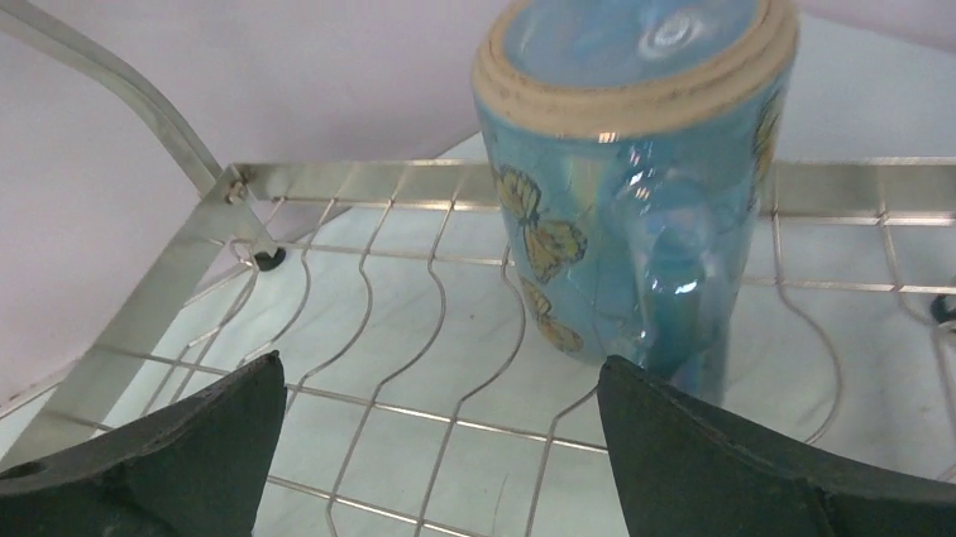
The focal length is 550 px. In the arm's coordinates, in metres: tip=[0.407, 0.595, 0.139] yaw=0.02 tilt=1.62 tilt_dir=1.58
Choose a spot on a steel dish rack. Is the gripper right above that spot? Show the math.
Steel dish rack: pixel (439, 499)
Spot straight below the gripper: (495, 481)
Gap right in the image ≈ -0.023 m
Gap up in the image ≈ -0.004 m
Image right, in the arm's axes = (cos(yaw), sin(yaw)) = (cos(0.02), sin(0.02)) = (1.000, 0.020)
Image up, in the arm's axes = (-sin(yaw), cos(yaw)) = (-0.020, 1.000)
Move = gap right * image right + gap up * image up = -0.023 * (1.000, 0.020) + (-0.004) * (-0.020, 1.000) = (-0.023, -0.004) m
Goal = tip + move = (0.407, 0.595) + (-0.023, -0.004) = (0.384, 0.591) m
Distance to move = sqrt((-0.023)^2 + (-0.004)^2) = 0.023 m
Lined up (within 0.02 m)? 0.023 >= 0.02, so no
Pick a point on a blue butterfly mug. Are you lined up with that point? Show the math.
Blue butterfly mug: pixel (629, 87)
Spot straight below the gripper: (495, 481)
Gap right in the image ≈ 0.060 m
Gap up in the image ≈ 0.036 m
Image right, in the arm's axes = (cos(yaw), sin(yaw)) = (cos(0.02), sin(0.02)) = (1.000, 0.020)
Image up, in the arm's axes = (-sin(yaw), cos(yaw)) = (-0.020, 1.000)
Move = gap right * image right + gap up * image up = 0.060 * (1.000, 0.020) + 0.036 * (-0.020, 1.000) = (0.059, 0.037) m
Goal = tip + move = (0.407, 0.595) + (0.059, 0.037) = (0.466, 0.632) m
Distance to move = sqrt(0.059^2 + 0.037^2) = 0.070 m
Lined up (within 0.02 m)? 0.070 >= 0.02, so no
